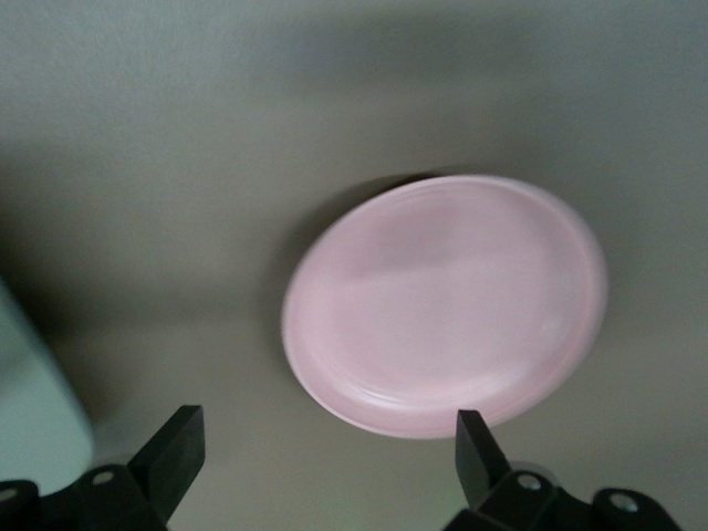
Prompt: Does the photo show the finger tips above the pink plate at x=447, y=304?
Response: no

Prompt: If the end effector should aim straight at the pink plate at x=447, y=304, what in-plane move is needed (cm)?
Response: right 7.1 centimetres and up 2.8 centimetres

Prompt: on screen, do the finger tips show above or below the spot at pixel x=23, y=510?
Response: above

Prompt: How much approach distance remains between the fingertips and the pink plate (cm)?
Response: about 12.9 centimetres

